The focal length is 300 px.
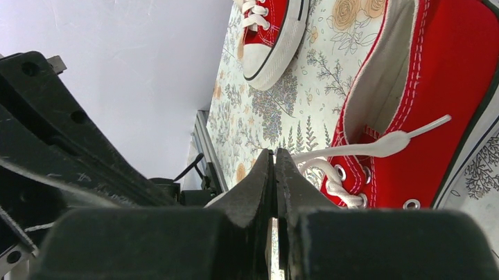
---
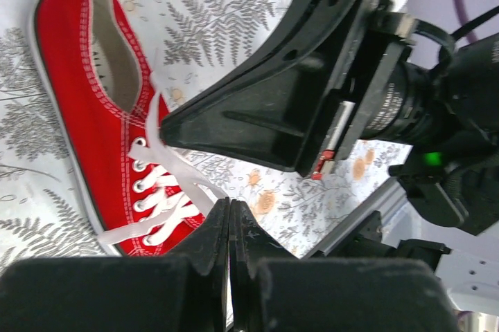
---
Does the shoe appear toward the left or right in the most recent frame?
left
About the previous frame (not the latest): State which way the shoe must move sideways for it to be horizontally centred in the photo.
left
